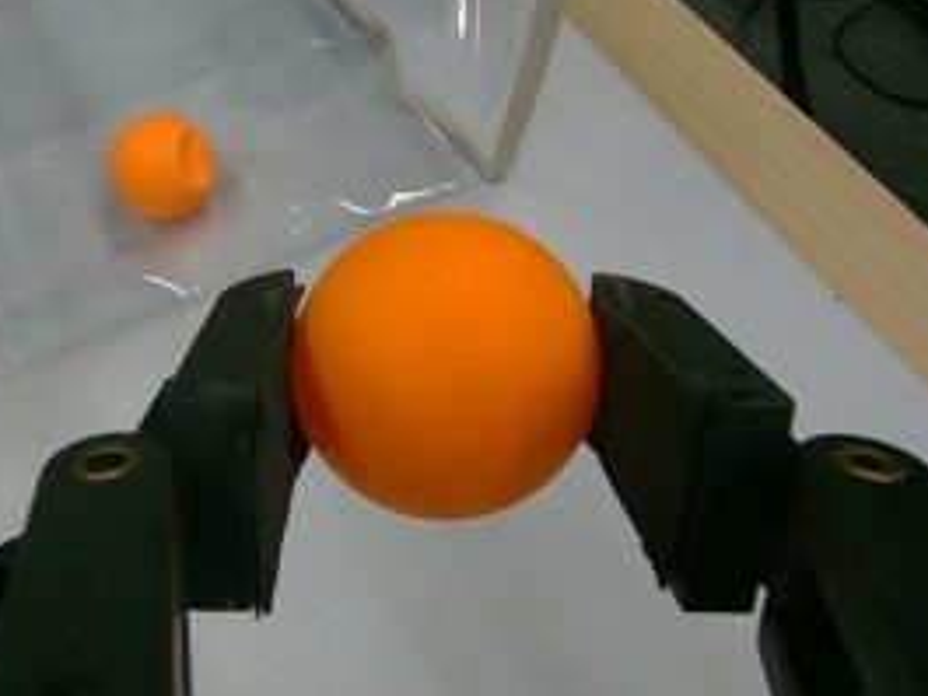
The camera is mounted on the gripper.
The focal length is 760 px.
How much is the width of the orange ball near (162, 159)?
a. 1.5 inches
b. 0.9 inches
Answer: a.
